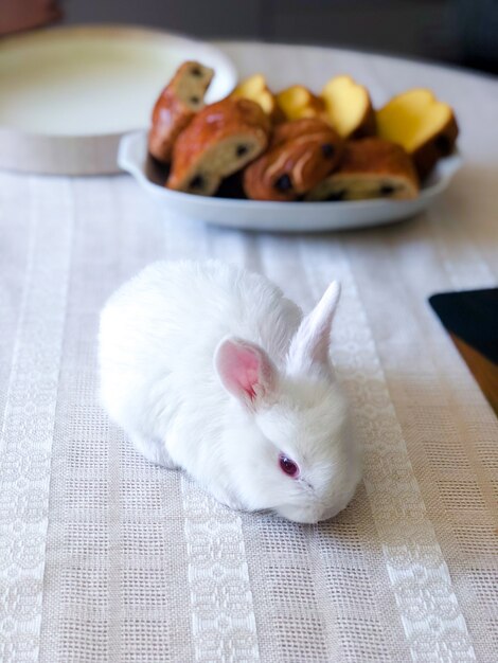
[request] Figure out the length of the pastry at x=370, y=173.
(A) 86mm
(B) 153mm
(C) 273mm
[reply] A
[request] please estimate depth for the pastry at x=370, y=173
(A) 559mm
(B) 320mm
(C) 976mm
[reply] C
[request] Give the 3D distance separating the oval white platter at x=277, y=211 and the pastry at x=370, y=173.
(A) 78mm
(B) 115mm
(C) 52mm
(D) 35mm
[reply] A
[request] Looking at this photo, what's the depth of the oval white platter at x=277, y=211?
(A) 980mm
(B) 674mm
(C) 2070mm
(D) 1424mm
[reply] A
